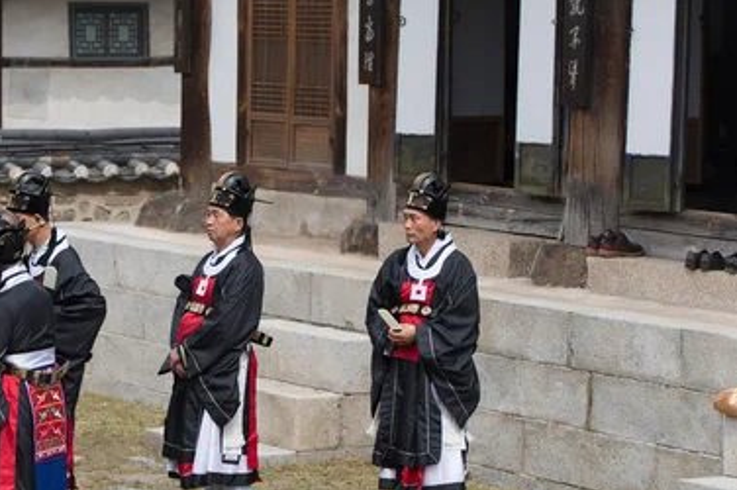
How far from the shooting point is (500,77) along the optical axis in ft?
51.0

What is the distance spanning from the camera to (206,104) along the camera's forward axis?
53.0ft

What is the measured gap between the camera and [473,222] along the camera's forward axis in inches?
555

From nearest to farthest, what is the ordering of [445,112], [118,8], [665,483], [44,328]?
[44,328], [665,483], [445,112], [118,8]

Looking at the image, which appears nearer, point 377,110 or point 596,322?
point 596,322

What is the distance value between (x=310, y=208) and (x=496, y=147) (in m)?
1.66

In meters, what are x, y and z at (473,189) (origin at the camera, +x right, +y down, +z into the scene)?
(0.78, -0.41, 14.18)

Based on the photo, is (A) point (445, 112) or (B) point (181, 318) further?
(A) point (445, 112)

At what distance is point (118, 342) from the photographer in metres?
15.3

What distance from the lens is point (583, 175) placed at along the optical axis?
42.7ft

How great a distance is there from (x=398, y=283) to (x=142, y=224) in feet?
21.2

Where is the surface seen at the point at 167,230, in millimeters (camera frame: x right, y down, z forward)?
(-1700, -125, 16199)

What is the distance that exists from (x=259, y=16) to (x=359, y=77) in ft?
5.28

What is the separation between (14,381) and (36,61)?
12.7m

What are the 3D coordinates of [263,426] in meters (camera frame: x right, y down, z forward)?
(-0.71, 1.22, 12.91)

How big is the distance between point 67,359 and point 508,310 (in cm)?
296

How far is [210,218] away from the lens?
10310mm

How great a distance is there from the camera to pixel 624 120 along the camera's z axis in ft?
41.9

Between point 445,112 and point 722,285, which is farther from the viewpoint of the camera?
point 445,112

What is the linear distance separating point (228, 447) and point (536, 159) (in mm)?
4136

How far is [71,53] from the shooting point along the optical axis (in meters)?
21.8

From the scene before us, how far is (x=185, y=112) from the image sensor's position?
53.3 feet

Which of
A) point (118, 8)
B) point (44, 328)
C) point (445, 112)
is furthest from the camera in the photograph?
point (118, 8)
